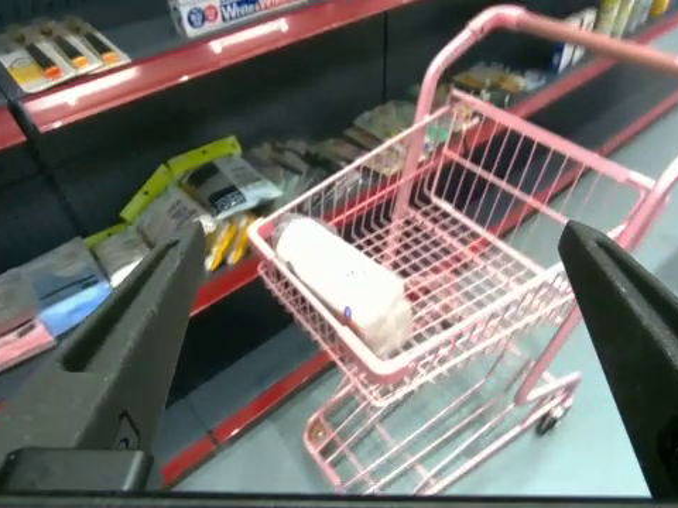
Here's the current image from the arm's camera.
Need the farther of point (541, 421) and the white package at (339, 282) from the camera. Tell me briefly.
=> Point (541, 421).
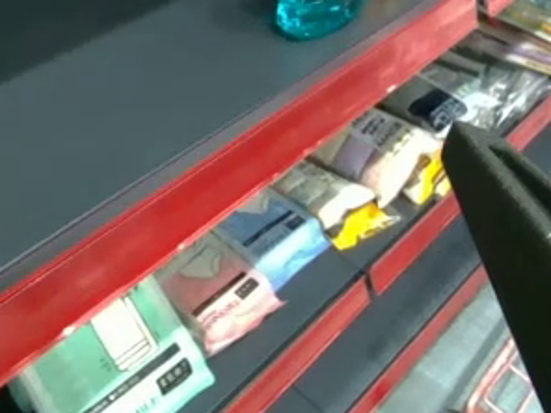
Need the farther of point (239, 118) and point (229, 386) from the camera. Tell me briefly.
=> Point (229, 386).
